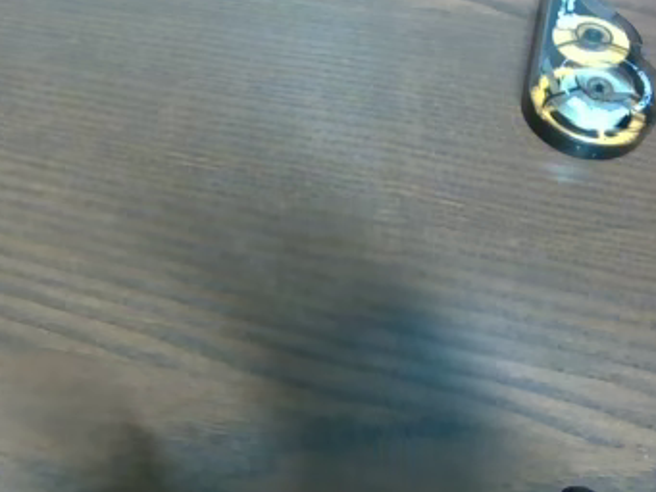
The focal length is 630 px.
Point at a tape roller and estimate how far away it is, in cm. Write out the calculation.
Pixel: (593, 89)
Edges: (536, 35), (644, 134)
Apparent span = √((644 - 536)² + (134 - 35)²) = 147 px
True span ≈ 5.6 cm
Distance = focal length × true span / apparent span = 630 × 5.6 / 147 = 24.0 cm
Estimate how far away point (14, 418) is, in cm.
18.2
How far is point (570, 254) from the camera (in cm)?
20.7
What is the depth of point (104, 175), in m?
0.223
